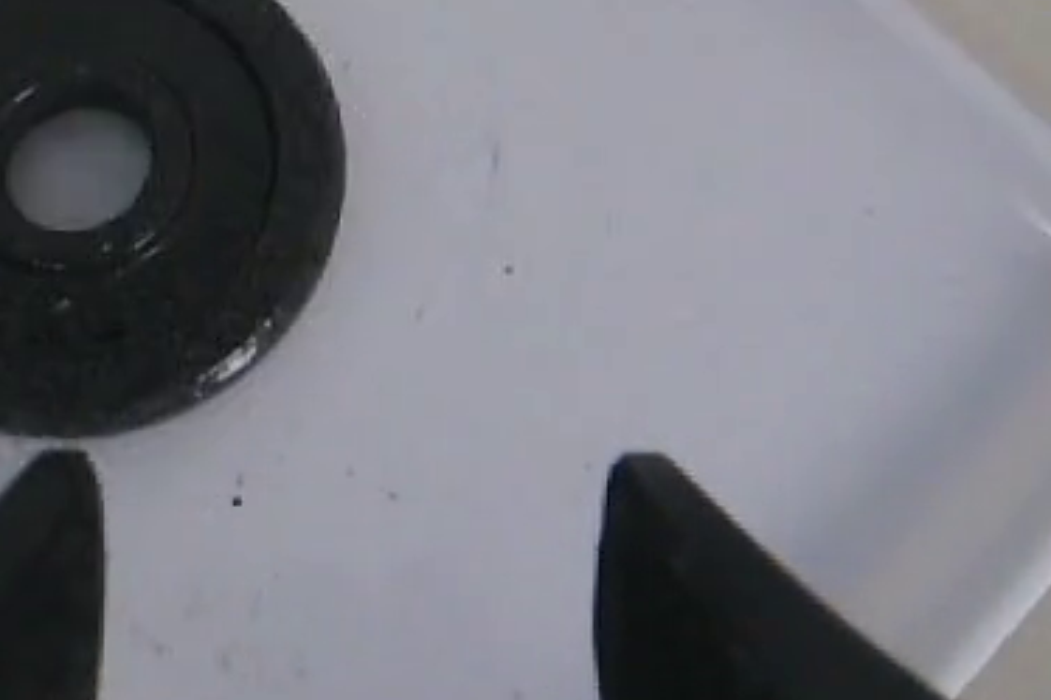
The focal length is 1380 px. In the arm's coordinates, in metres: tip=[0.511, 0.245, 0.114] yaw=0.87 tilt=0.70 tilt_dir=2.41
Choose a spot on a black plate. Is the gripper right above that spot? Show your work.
Black plate: at (71, 333)
Going straight down, the gripper lands at: (334, 604)
Error right in the picture ≈ -0.045 m
Error up in the picture ≈ 0.041 m
Picture right, in the arm's axes = (cos(yaw), sin(yaw)) = (cos(0.87), sin(0.87)) = (0.645, 0.764)
Picture up, in the arm's axes = (-sin(yaw), cos(yaw)) = (-0.764, 0.645)
Move = error right * picture right + error up * picture up = -0.045 * (0.645, 0.764) + 0.041 * (-0.764, 0.645) = (-0.060, -0.008) m
Target = tip + move = (0.511, 0.245) + (-0.060, -0.008) = (0.451, 0.237) m
Length of the move = sqrt((-0.060)^2 + (-0.008)^2) = 0.061 m
Lined up (within 0.02 m)? 0.061 >= 0.02, so no
